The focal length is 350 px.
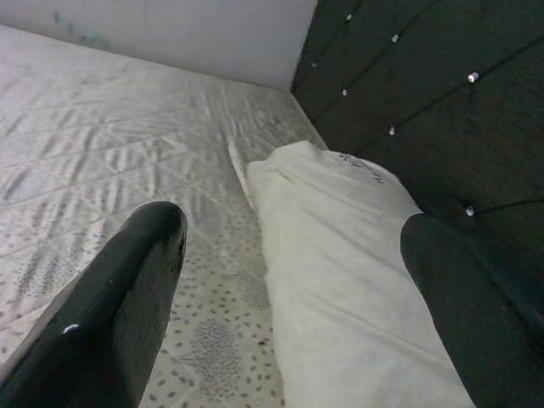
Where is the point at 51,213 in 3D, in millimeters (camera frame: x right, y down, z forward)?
(-361, 15, 543)

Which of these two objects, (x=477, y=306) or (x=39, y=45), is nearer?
(x=477, y=306)

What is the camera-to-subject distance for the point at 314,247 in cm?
46.7

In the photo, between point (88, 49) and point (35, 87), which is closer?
point (35, 87)

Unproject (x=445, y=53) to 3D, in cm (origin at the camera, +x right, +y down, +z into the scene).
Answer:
(33.5, -30.3, 69.8)

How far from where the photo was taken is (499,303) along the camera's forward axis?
0.065 meters

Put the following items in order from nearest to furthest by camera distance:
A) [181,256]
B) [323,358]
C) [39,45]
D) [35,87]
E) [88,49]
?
[181,256] < [323,358] < [35,87] < [39,45] < [88,49]

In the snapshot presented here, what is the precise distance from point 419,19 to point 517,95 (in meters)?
0.324

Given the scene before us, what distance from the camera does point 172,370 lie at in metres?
0.415

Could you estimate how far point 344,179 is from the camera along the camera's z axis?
0.605 meters

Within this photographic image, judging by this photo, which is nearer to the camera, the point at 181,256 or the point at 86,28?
the point at 181,256

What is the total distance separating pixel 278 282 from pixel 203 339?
4.91 inches

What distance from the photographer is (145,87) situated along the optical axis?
103.3 cm

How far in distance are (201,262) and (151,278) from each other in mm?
506

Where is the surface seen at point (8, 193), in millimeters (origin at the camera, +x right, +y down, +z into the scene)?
(-433, -17, 547)

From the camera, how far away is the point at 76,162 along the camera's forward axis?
0.660 meters

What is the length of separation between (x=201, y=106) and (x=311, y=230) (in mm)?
706

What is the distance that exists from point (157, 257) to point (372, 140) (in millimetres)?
870

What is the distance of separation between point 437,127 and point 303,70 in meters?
0.723

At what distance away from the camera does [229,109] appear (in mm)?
1089

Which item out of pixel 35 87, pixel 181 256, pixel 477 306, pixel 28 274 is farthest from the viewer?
pixel 35 87

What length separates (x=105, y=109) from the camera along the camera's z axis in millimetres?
854

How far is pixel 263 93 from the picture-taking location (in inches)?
50.59
